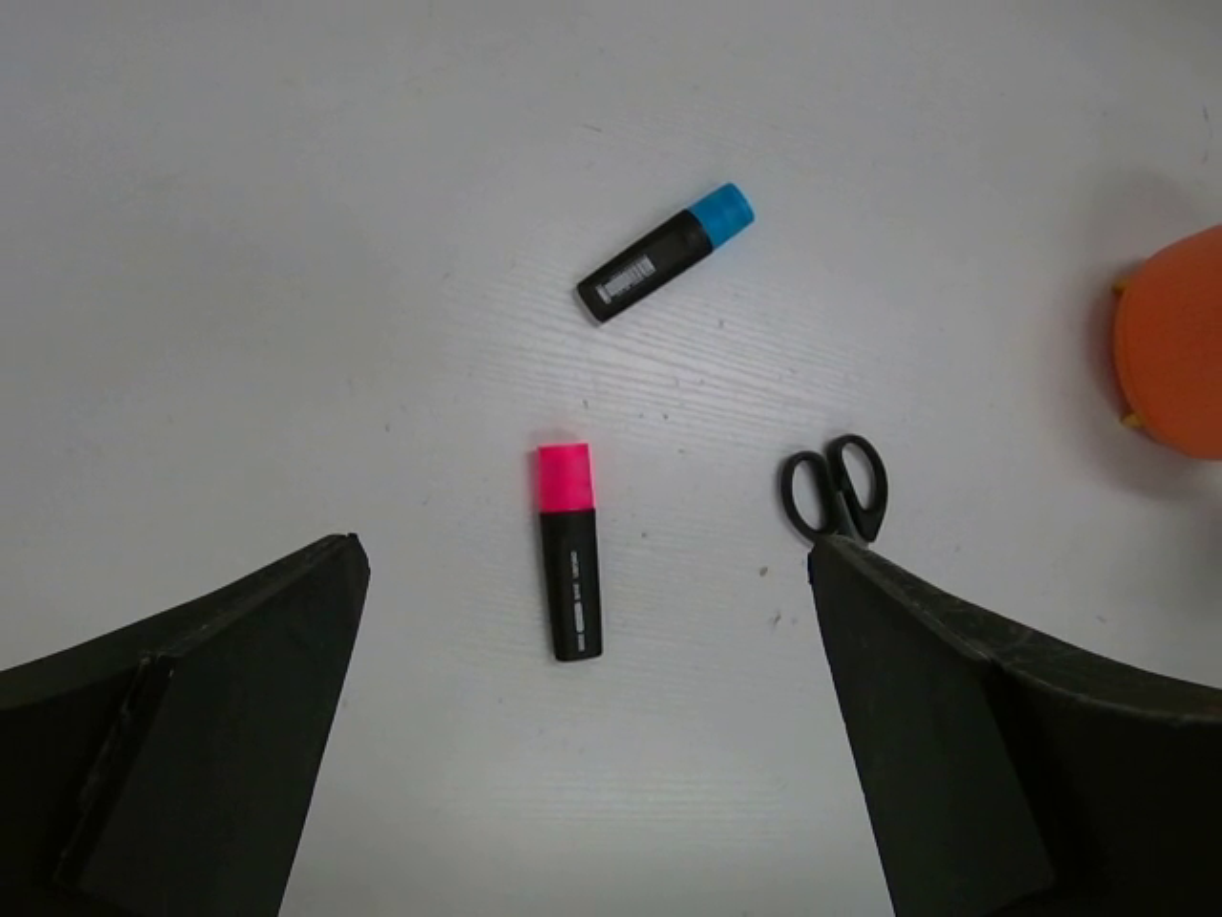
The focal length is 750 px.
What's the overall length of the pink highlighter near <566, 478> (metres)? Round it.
About 0.10 metres.

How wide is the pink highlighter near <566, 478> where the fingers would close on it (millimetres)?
About 26 millimetres.

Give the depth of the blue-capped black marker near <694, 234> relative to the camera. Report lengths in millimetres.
About 386 millimetres.

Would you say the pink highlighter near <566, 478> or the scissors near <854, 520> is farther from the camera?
The scissors.

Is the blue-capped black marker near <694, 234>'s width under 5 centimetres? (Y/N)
Y.

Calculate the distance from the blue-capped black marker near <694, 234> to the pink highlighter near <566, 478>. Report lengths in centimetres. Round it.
About 14 centimetres.

